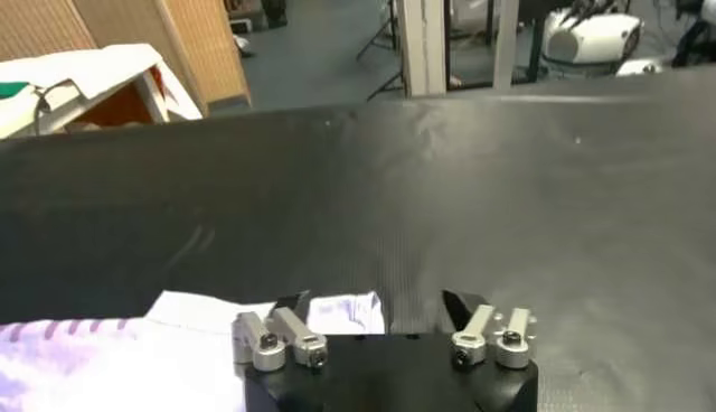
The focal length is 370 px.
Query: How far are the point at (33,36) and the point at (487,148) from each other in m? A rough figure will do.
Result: Roughly 2.45 meters.
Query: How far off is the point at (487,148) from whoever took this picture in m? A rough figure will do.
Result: Roughly 0.38 meters.
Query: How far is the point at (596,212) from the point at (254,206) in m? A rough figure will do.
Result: Roughly 0.30 meters.
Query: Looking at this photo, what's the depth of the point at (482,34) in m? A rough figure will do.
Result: Roughly 3.08 meters.
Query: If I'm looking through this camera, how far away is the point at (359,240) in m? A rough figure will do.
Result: Roughly 0.31 meters.
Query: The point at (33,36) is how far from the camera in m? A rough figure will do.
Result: Roughly 1.85 meters.
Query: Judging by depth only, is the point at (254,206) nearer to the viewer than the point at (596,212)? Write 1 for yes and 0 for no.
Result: 0
